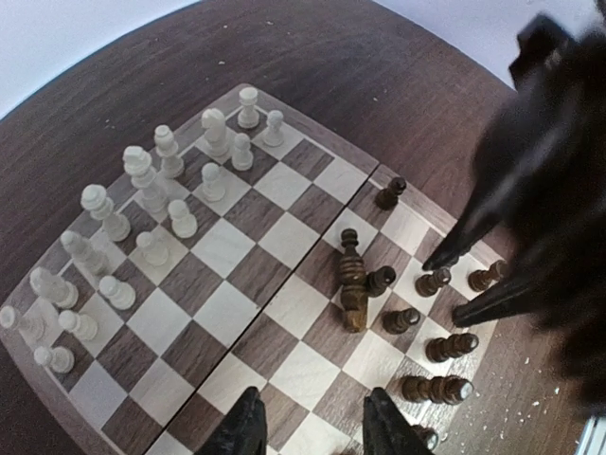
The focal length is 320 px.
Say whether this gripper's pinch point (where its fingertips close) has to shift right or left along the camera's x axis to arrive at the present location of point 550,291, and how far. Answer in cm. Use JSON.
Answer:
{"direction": "right", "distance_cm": 7.8}

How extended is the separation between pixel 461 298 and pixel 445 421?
8.7 centimetres

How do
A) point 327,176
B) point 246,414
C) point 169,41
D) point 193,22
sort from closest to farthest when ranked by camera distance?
1. point 246,414
2. point 327,176
3. point 169,41
4. point 193,22

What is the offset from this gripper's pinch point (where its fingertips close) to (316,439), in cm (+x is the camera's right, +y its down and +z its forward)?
(0.2, 6.1, 6.3)

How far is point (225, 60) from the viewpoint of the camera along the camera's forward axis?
1.015 ft

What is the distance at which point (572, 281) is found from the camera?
0.08m

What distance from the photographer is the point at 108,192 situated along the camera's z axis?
0.647ft

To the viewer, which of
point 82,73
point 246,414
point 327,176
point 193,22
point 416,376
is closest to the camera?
point 246,414

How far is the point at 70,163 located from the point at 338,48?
1.071 feet

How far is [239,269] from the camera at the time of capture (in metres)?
0.19

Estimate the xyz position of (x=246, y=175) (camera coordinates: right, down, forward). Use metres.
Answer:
(-0.046, -0.043, 0.219)

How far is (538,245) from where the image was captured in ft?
0.29

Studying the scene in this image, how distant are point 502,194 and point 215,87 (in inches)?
11.31

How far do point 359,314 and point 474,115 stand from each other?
31.1cm

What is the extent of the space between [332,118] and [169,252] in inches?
7.69

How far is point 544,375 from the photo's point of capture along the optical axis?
217 mm

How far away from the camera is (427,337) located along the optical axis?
0.631 ft

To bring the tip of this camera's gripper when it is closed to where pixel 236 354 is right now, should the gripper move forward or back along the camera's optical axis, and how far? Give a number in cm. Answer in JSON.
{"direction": "forward", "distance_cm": 7.6}

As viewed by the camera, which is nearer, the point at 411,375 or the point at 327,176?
the point at 411,375

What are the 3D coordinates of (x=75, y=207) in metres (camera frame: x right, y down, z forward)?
(-0.194, -0.024, 0.212)

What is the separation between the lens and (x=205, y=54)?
0.31m

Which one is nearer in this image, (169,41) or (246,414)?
(246,414)

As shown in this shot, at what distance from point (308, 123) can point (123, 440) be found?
0.26 meters

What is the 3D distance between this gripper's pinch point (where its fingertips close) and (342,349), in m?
0.09

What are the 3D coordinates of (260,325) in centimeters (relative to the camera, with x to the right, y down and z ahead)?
(-3.0, 5.1, 17.9)

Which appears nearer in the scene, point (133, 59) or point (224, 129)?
point (224, 129)

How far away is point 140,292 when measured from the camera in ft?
0.57
